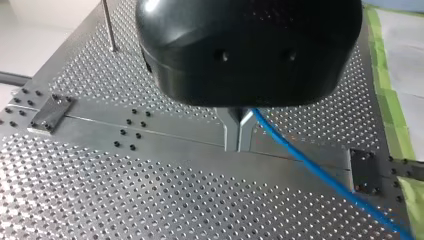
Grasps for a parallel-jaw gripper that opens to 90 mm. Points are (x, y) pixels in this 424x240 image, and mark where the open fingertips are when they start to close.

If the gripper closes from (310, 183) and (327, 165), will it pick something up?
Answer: Yes

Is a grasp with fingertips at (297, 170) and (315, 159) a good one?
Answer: Yes

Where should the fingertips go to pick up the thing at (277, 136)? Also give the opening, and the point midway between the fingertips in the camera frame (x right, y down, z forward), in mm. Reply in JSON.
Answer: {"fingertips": [[314, 181], [325, 169]], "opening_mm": 39, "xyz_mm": [193, 85, 561]}

